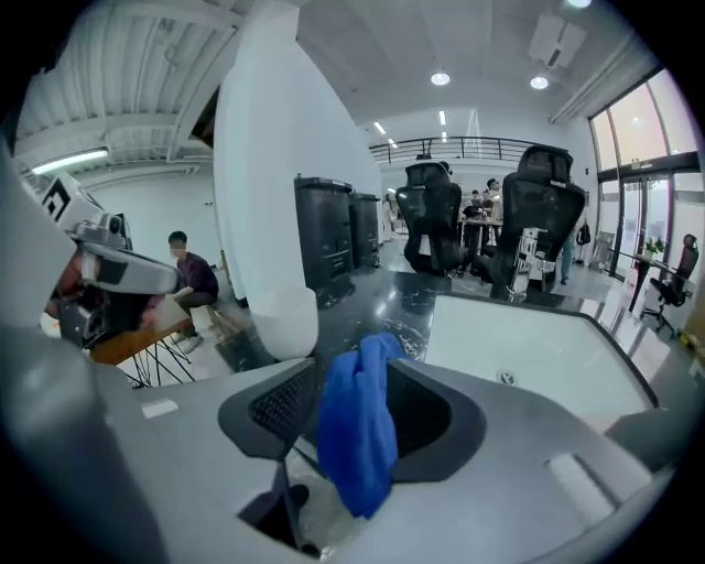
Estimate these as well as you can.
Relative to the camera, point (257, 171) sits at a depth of 0.531 metres.
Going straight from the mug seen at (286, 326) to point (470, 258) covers 1.292 metres.
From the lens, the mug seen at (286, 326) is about 0.170 metres away.
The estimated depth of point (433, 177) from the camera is 0.923 metres.
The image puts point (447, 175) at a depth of 0.895 metres.
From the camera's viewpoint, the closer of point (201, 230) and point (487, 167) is point (201, 230).
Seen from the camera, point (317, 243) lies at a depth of 1.103 metres.
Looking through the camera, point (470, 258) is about 1.047 metres away.
